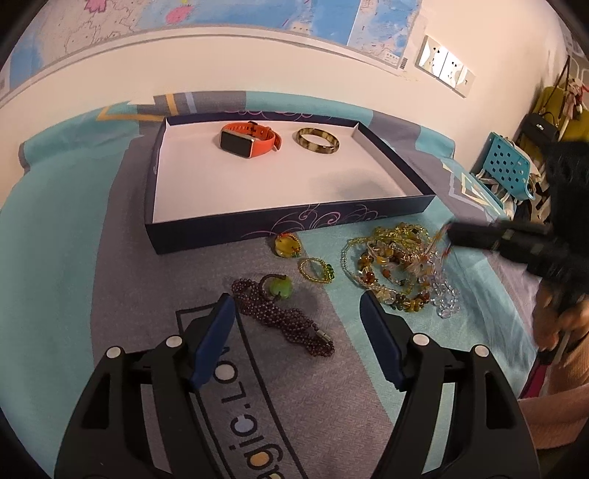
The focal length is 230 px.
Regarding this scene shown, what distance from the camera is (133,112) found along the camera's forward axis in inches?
8.94

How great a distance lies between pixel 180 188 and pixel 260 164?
90mm

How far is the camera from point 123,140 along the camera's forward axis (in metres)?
0.226

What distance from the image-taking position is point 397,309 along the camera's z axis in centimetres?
15.6

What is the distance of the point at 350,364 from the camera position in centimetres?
12.4

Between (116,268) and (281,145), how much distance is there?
0.751 feet

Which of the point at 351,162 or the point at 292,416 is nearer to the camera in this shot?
the point at 292,416

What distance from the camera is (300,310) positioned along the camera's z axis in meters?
0.142

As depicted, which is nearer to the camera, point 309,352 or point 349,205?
point 309,352

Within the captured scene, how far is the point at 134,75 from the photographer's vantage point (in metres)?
0.201

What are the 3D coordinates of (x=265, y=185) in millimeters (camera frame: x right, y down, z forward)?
(-30, -50, 212)

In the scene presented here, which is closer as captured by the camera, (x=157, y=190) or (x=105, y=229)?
(x=105, y=229)

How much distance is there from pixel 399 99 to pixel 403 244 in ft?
1.279

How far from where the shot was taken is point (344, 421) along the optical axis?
0.321 feet

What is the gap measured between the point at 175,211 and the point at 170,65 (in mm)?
248

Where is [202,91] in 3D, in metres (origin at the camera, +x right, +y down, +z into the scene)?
(-0.140, -0.217, 0.265)

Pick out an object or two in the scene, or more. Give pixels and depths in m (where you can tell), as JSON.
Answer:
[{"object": "blue perforated stool", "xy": [507, 165]}, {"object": "orange smartwatch", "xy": [250, 140], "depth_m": 0.217}, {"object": "small yellow bead bracelet", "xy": [315, 269]}, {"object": "dark red bead necklace", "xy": [283, 316]}, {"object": "mottled bangle", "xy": [317, 140]}, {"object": "dark blue tray", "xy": [220, 231], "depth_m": 0.150}]

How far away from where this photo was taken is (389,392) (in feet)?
0.372
